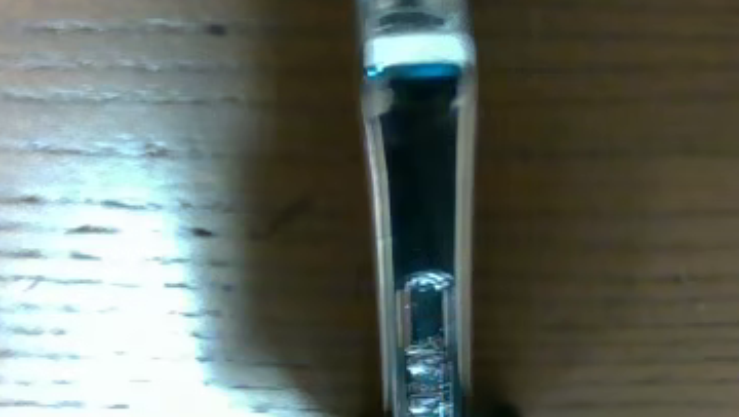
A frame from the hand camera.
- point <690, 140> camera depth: 3.2 inches.
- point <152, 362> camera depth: 3.6 inches.
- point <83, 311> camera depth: 3.5 inches.
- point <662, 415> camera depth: 3.8 inches.
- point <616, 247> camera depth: 3.4 inches.
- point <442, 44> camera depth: 2.9 inches.
